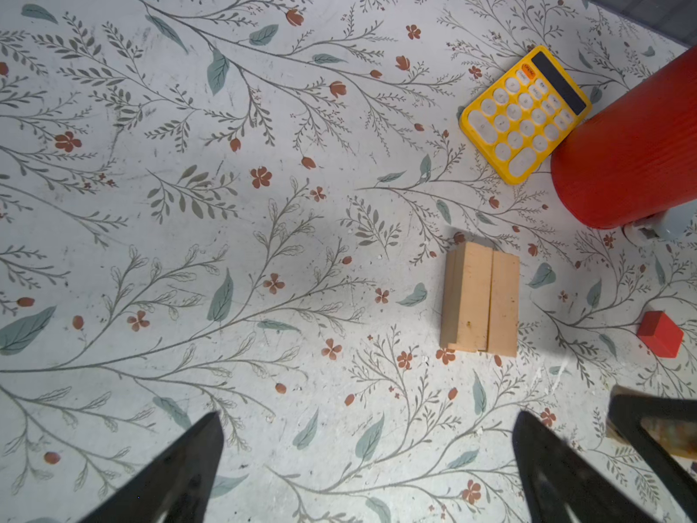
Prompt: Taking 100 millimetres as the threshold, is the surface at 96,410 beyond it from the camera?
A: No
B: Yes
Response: B

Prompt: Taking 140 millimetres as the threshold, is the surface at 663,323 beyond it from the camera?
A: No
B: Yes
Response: B

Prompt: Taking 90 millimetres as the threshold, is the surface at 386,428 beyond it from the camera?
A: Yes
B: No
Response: A

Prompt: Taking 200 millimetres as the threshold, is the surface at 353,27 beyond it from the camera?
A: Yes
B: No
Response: A

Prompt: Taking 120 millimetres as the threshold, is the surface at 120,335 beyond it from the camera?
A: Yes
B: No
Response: A

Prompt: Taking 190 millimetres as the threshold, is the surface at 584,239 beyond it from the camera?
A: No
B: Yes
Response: B

